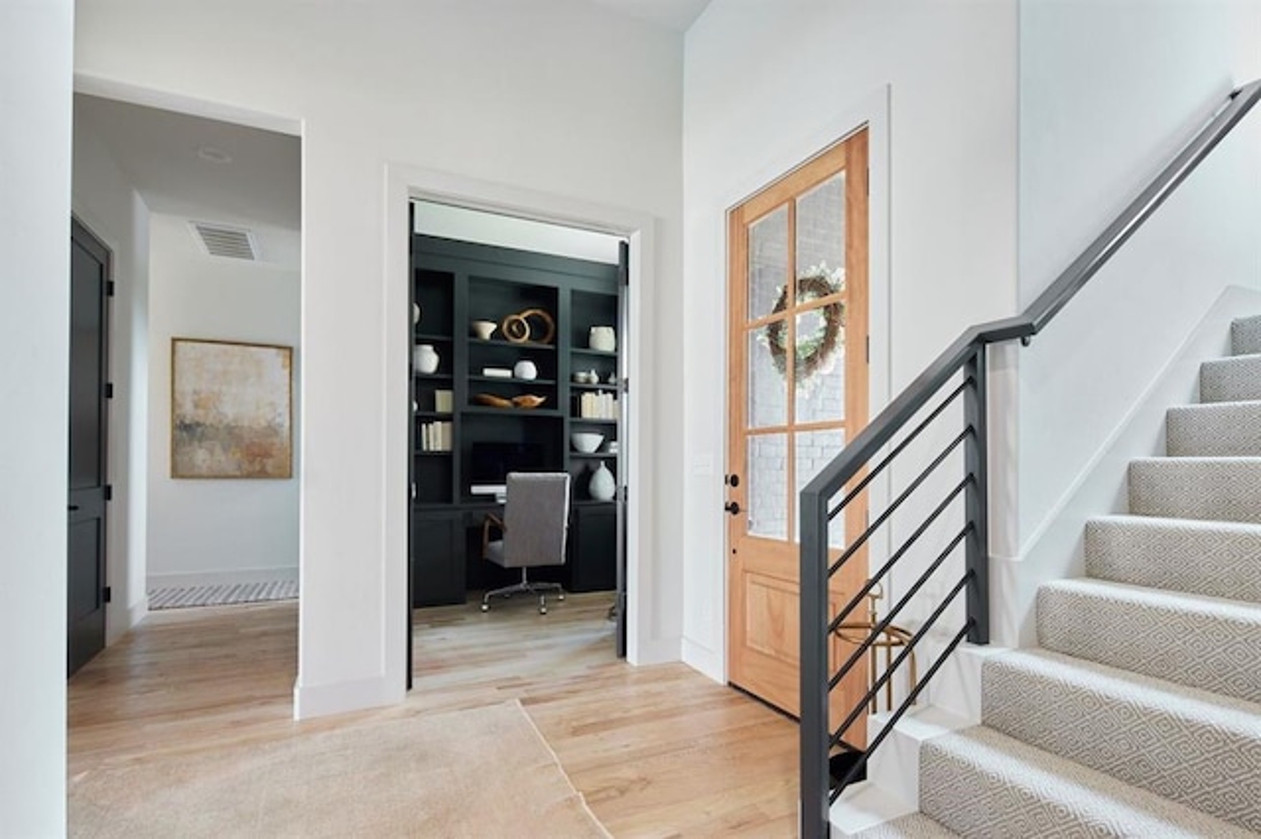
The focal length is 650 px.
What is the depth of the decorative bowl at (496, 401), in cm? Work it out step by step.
Opposite edges: (474, 397), (513, 404)
Actual size ≈ 32.8 cm
Size in pixels = √((513 - 474)² + (404 - 397)²) = 40 px
Distance from the camera = focal length × actual size / size in pixels = 650 × 32.8 / 40 = 533.0 cm
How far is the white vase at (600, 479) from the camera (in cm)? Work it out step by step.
Opposite edges: (603, 461), (602, 501)
Actual size ≈ 34.7 cm
Size in pixels = √((603 - 602)² + (501 - 461)²) = 40 px
Distance from the camera = focal length × actual size / size in pixels = 650 × 34.7 / 40 = 563.9 cm
